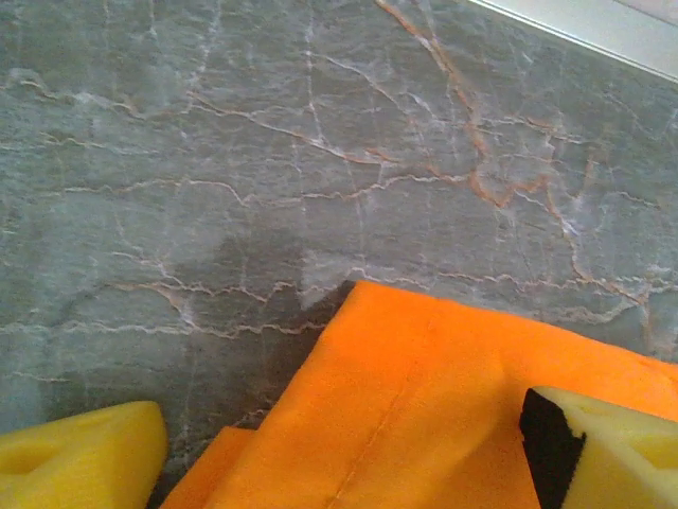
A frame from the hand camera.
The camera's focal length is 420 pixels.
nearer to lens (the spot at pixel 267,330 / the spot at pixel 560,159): The spot at pixel 267,330
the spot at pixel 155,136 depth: 98 mm
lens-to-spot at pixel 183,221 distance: 98 mm
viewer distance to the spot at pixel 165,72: 99 mm
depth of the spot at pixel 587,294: 121 mm
